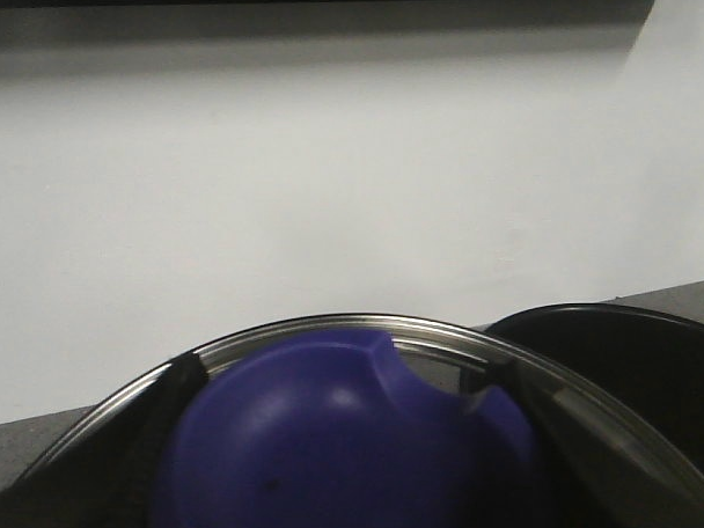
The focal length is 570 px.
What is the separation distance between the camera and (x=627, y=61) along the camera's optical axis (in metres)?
0.463

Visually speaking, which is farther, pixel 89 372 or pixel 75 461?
pixel 89 372

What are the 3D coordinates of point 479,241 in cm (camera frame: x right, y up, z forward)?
(11.3, 2.0, 50.4)

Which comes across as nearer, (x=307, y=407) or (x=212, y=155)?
(x=307, y=407)

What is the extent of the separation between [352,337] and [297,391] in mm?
14

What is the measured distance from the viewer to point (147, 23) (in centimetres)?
33.4

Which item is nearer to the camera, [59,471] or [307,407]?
[59,471]

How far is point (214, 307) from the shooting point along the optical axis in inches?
17.71

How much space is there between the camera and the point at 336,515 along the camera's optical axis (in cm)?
9.2

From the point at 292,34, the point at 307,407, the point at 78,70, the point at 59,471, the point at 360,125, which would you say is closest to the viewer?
the point at 59,471

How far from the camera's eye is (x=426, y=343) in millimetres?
174

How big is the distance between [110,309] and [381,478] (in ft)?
1.230

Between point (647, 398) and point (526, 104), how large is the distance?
236 mm

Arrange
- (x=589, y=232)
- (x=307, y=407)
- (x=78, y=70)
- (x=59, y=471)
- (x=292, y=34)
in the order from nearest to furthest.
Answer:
(x=59, y=471) < (x=307, y=407) < (x=78, y=70) < (x=292, y=34) < (x=589, y=232)

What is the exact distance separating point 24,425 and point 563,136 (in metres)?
0.485

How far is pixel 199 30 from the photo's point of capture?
0.346m

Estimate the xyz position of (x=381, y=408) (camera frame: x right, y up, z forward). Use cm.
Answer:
(0.5, -2.4, 9.7)

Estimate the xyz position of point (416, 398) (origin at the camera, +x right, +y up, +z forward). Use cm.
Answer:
(1.1, -2.3, 9.7)

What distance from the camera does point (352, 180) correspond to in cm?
43.3

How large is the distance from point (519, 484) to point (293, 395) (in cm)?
3.8

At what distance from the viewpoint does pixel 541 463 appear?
87 mm

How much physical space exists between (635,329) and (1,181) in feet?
1.276

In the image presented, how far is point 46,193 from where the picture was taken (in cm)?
36.8
